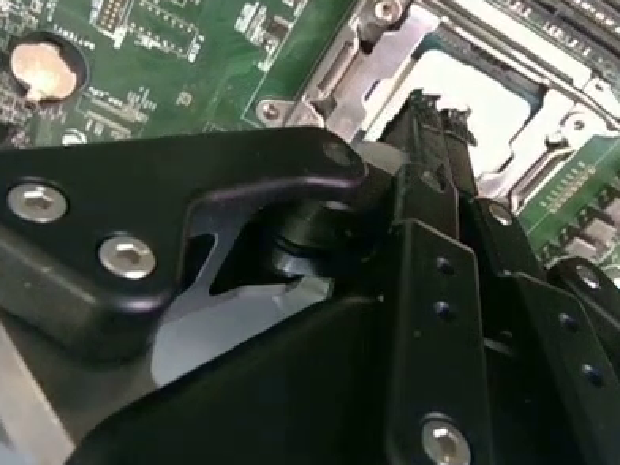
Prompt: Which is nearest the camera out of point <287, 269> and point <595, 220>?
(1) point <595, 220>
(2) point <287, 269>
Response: (2) point <287, 269>

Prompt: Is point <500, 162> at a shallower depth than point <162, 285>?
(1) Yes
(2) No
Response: (2) No

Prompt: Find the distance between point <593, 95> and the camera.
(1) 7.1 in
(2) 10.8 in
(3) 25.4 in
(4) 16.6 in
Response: (1) 7.1 in

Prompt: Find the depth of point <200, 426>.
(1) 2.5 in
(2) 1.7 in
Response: (1) 2.5 in

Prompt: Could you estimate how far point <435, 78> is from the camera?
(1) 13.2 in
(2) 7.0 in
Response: (2) 7.0 in

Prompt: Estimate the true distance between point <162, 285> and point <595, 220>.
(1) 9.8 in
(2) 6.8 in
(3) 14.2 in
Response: (2) 6.8 in

